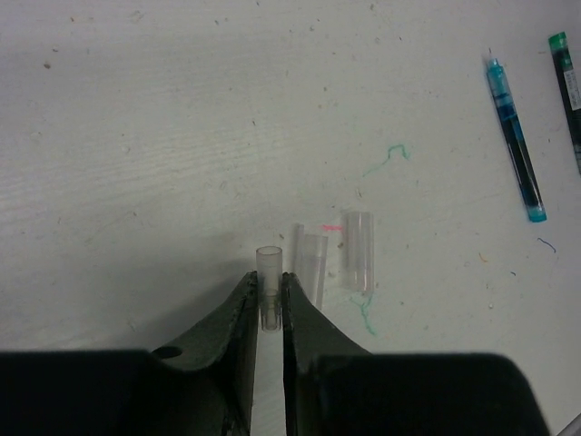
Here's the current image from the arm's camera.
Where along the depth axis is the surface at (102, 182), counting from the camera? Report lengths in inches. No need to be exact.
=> about 5 in
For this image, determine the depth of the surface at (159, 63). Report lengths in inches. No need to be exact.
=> about 6 in
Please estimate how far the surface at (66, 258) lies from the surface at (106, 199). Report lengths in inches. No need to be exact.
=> about 1 in
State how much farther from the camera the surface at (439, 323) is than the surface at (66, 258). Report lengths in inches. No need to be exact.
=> about 3 in
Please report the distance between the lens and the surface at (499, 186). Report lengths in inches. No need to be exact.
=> about 9 in
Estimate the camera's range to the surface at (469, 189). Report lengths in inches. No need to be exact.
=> about 9 in
